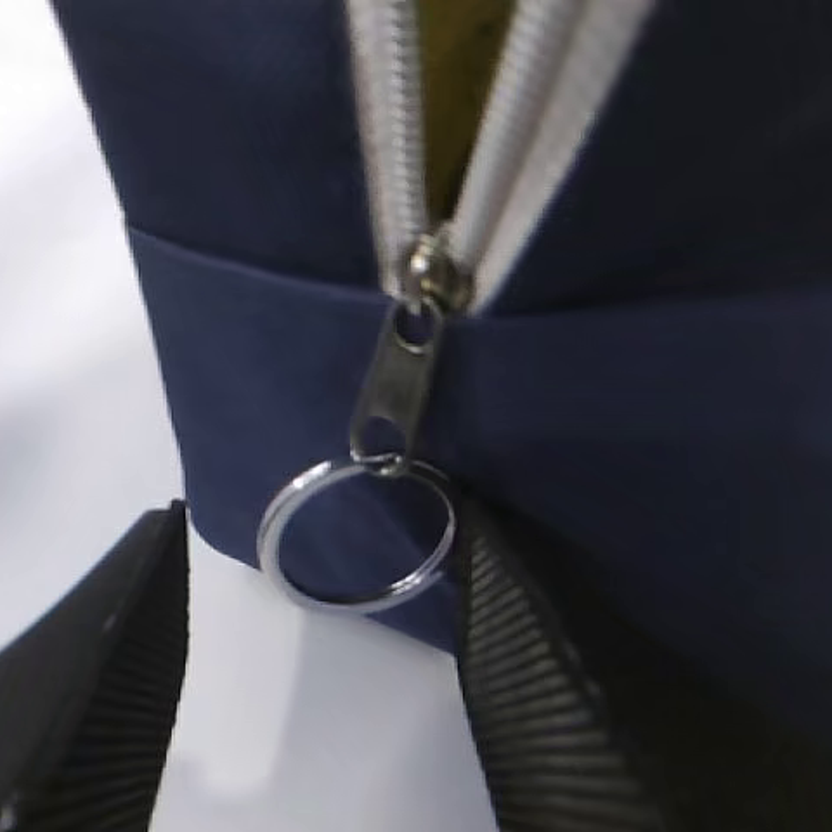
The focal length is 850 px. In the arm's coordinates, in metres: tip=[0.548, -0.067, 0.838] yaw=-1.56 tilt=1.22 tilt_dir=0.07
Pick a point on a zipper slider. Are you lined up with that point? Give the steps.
Zipper slider: at (422, 279)
Spot straight below the gripper: (366, 749)
Gap right in the picture ≈ 0.018 m
Gap up in the picture ≈ 0.010 m
Picture right, in the arm's axes = (cos(yaw), sin(yaw)) = (cos(-1.56), sin(-1.56)) = (0.011, -1.000)
Picture up, in the arm's axes = (-sin(yaw), cos(yaw)) = (1.000, 0.011)
Move = gap right × picture right + gap up × picture up = 0.018 × (0.011, -1.000) + 0.010 × (1.000, 0.011) = (0.010, -0.018) m
Goal = tip + move = (0.548, -0.067) + (0.010, -0.018) = (0.558, -0.085) m
Length of the move = √(0.010² + (-0.018)²) = 0.021 m
Lined up (within 0.02 m)? 0.021 ≥ 0.02, so no
